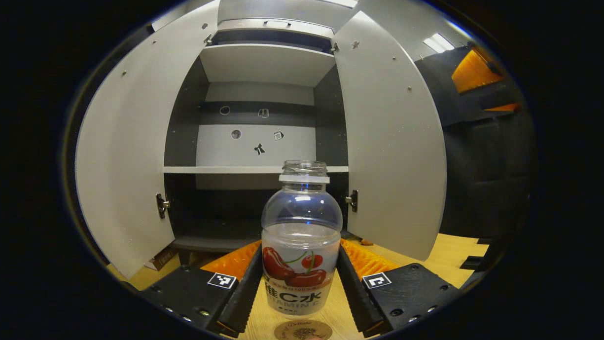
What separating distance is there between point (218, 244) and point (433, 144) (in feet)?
1.598

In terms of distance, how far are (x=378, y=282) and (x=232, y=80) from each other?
765mm

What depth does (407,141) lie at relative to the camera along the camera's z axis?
232 millimetres

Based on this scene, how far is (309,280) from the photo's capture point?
0.085m

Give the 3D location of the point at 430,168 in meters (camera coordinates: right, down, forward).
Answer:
(0.199, -0.003, 0.189)

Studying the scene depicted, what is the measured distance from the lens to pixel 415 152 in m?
0.217

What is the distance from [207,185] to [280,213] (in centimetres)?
52.0

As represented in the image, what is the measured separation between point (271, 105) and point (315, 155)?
0.986ft

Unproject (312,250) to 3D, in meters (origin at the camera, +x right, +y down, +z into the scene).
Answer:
(0.006, 0.056, 0.086)

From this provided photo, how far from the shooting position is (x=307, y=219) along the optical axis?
0.317 ft

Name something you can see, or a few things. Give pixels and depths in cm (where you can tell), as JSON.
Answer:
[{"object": "coaster", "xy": [302, 331]}, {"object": "upright bottle", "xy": [301, 246], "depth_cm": 8.7}]

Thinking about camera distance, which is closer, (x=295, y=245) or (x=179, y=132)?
(x=295, y=245)

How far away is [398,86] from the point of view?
0.224m

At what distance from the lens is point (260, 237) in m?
0.380

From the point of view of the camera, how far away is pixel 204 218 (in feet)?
1.536

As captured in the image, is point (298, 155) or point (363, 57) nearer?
point (363, 57)

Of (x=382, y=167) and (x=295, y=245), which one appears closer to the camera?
(x=295, y=245)

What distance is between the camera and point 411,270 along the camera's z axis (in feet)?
0.197
